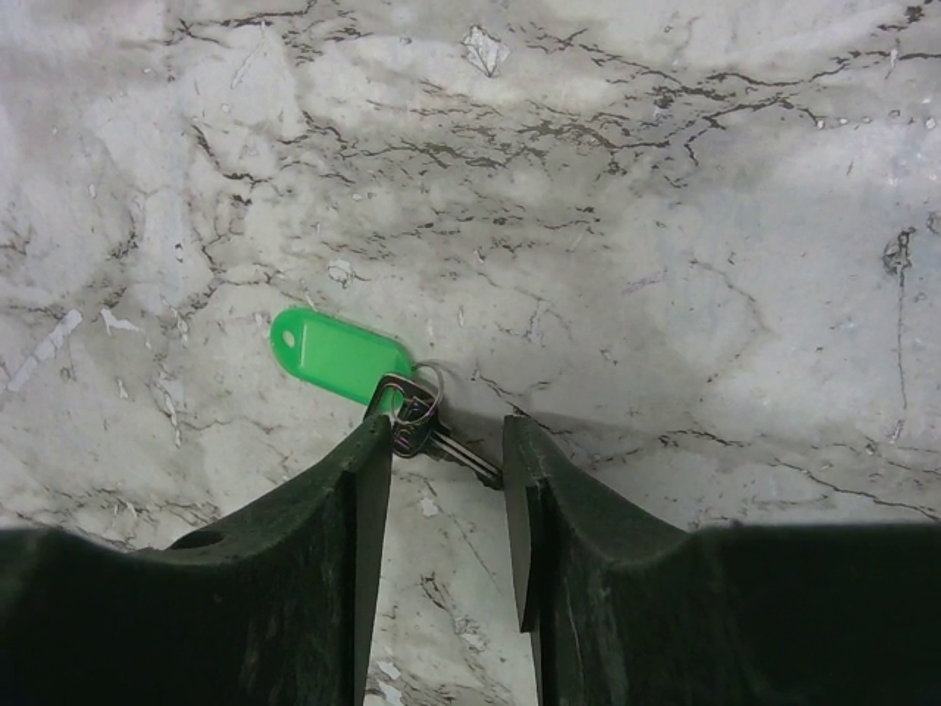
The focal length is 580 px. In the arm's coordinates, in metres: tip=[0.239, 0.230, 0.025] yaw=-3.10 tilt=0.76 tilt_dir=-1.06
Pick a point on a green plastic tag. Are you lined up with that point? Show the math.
Green plastic tag: at (338, 356)
Spot straight below the gripper: (465, 413)
Offset right in the image ≈ -0.038 m
Offset up in the image ≈ 0.014 m
Image right, in the arm's axes = (cos(yaw), sin(yaw)) = (cos(-3.10), sin(-3.10)) = (-0.999, -0.042)
Image up, in the arm's axes = (-sin(yaw), cos(yaw)) = (0.042, -0.999)
Move = offset right * image right + offset up * image up = -0.038 * (-0.999, -0.042) + 0.014 * (0.042, -0.999) = (0.039, -0.012) m
Target = tip + move = (0.239, 0.230) + (0.039, -0.012) = (0.278, 0.218) m
Length of the move = sqrt(0.039^2 + (-0.012)^2) = 0.041 m
Lined up (within 0.02 m)? 0.041 >= 0.02, so no
